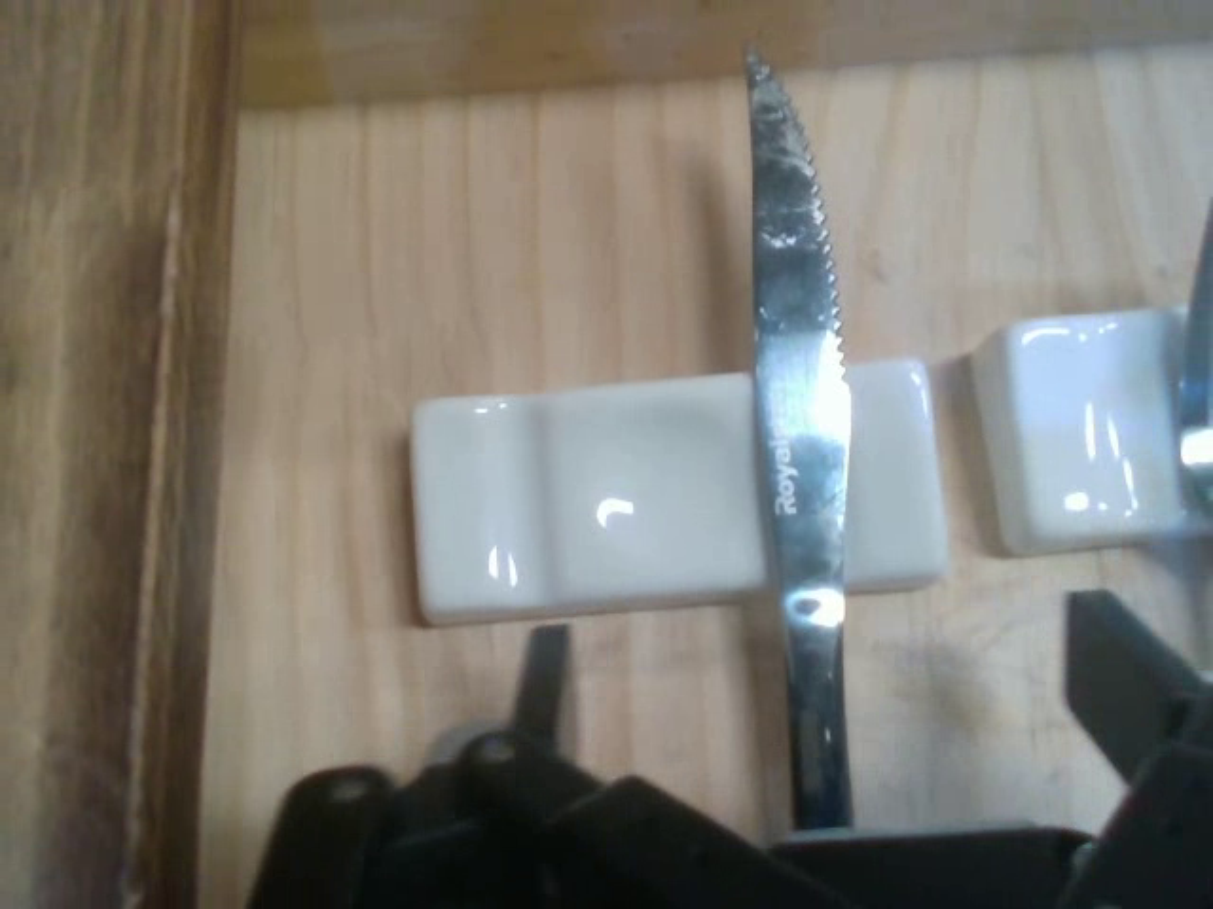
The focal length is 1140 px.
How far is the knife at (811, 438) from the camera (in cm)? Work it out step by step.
Actual size: about 1.8 cm
Edge pixels: (758, 440), (850, 438)
Size in pixels = sqrt((850 - 758)^2 + (440 - 438)^2) = 92 px
Depth = focal length * actual size / size in pixels = 1140 * 1.8 / 92 = 22.3 cm
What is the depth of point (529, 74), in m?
0.26
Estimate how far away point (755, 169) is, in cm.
24.1
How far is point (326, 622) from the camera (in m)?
0.24
